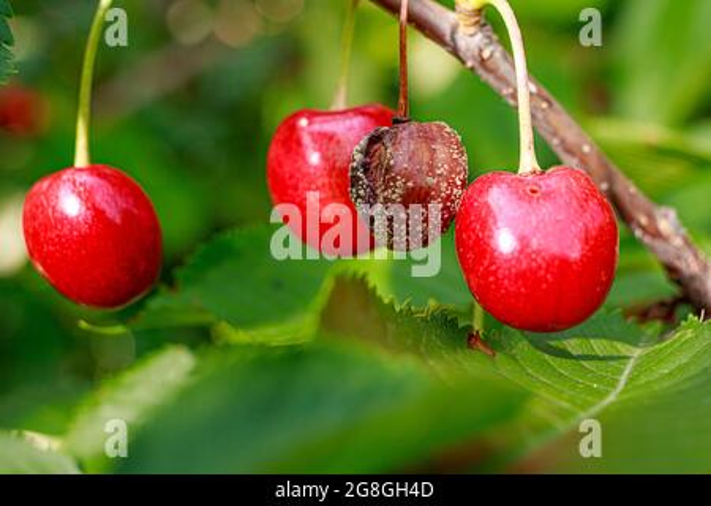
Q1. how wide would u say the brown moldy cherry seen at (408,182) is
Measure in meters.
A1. 0.015 meters

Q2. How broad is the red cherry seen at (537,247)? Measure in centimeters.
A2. 2.1 centimeters

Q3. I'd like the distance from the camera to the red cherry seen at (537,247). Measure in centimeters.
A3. 22.0 centimeters

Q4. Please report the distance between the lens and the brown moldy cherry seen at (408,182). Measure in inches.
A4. 9.1 inches

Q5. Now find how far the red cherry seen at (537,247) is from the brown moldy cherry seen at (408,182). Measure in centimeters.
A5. 2.1 centimeters

